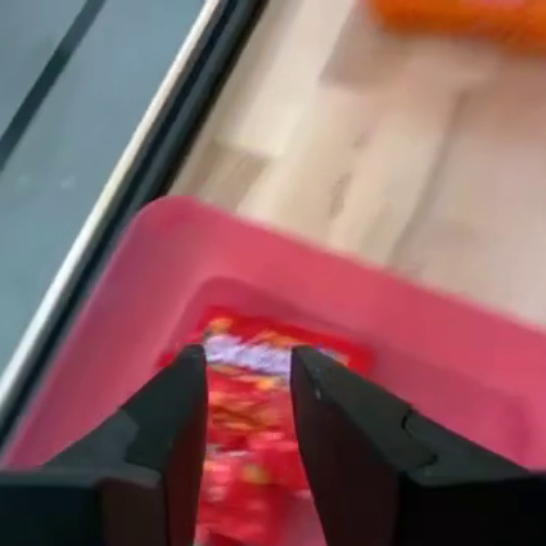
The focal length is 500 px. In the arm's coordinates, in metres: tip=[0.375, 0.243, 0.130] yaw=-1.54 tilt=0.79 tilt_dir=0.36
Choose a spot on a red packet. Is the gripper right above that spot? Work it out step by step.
Red packet: at (250, 413)
Where the gripper would land: (317, 426)
Gap right in the picture ≈ -0.025 m
Gap up in the picture ≈ 0.004 m
Picture right, in the arm's axes = (cos(yaw), sin(yaw)) = (cos(-1.54), sin(-1.54)) = (0.031, -1.000)
Picture up, in the arm's axes = (-sin(yaw), cos(yaw)) = (1.000, 0.031)
Move = gap right × picture right + gap up × picture up = -0.025 × (0.031, -1.000) + 0.004 × (1.000, 0.031) = (0.003, 0.025) m
Goal = tip + move = (0.375, 0.243) + (0.003, 0.025) = (0.378, 0.268) m
Distance to move = √(0.003² + 0.025²) = 0.025 m
Lined up (within 0.02 m)? 0.025 ≥ 0.02, so no
